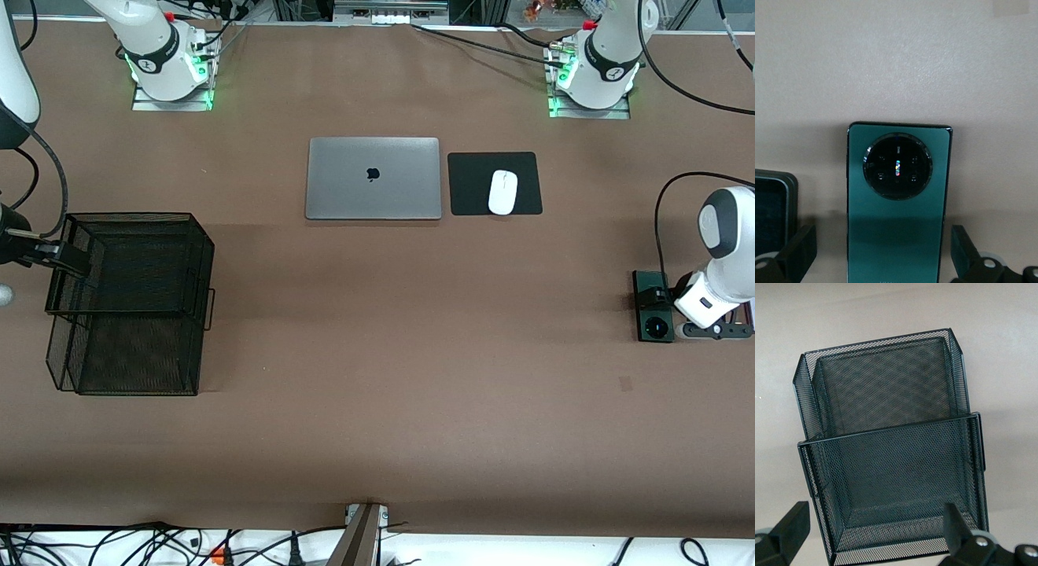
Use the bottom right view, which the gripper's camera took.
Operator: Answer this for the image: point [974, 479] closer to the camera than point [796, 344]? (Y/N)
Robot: Y
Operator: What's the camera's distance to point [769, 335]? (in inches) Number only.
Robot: 16.9
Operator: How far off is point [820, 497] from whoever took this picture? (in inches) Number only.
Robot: 13.4
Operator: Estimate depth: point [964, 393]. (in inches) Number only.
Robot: 13.0
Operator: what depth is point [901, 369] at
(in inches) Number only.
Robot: 17.3
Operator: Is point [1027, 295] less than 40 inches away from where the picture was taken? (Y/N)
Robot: Y
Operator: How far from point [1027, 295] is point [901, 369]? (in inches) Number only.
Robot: 10.5
